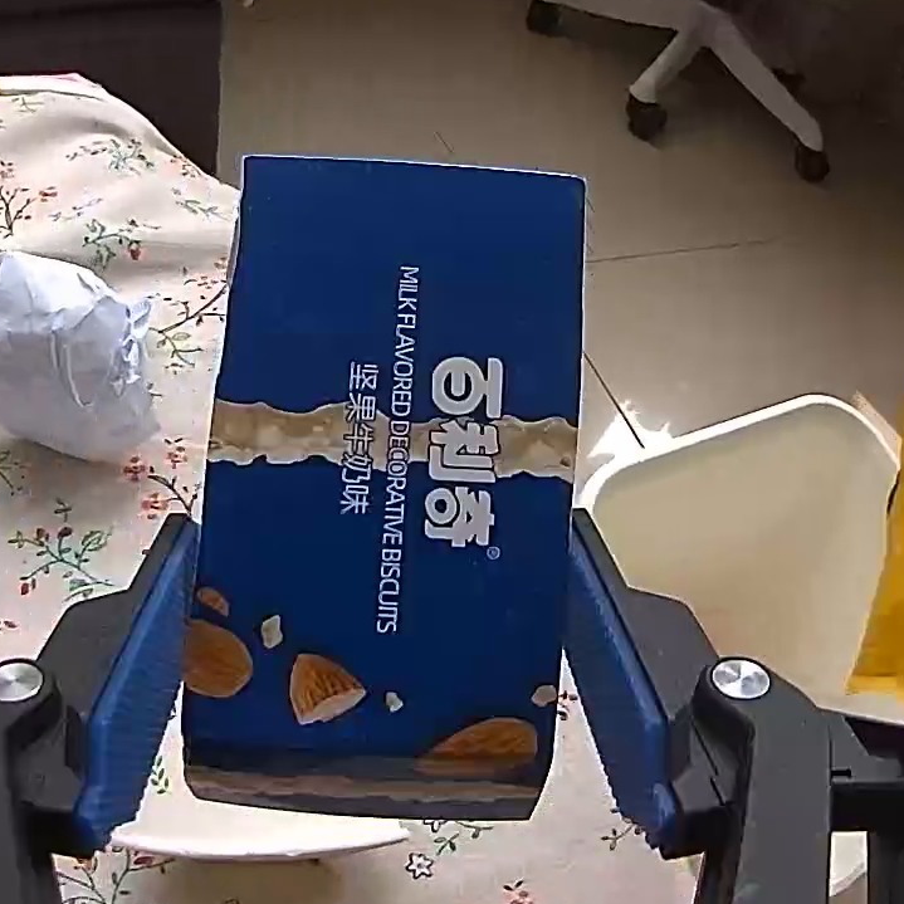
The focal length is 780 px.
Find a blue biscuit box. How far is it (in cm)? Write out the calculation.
Pixel: (390, 464)
Opposite edges: (206, 475), (570, 501)
Span in pixels = √((570 - 206)² + (501 - 475)²) = 365 px
Physical span ≈ 5.2 cm
Distance from the camera = focal length × physical span / span in pixels = 780 × 5.2 / 365 = 11.1 cm
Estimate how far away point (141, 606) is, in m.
0.091
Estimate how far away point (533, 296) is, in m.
0.113
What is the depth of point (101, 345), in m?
0.263
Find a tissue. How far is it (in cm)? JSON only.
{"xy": [54, 333], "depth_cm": 25.3}
